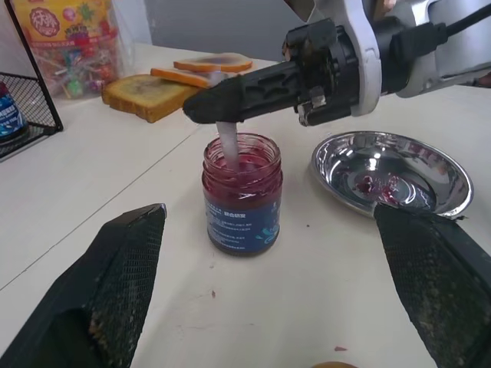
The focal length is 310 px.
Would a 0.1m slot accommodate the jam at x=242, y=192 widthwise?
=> yes
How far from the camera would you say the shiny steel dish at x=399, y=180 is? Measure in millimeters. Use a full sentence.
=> The distance from the camera to the shiny steel dish at x=399, y=180 is 300mm.
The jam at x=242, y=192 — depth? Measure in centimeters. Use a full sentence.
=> The camera is separated from the jam at x=242, y=192 by 19.6cm.
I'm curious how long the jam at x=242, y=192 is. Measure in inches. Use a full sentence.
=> Lengthwise, the jam at x=242, y=192 comes in at around 3.6in.
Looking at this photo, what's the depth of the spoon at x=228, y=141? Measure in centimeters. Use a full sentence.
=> Seen from the camera, the spoon at x=228, y=141 lies at a depth of 19.5cm.
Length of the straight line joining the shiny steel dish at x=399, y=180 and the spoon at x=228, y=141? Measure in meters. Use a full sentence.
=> The distance separating the shiny steel dish at x=399, y=180 and the spoon at x=228, y=141 is roughly 0.195m.
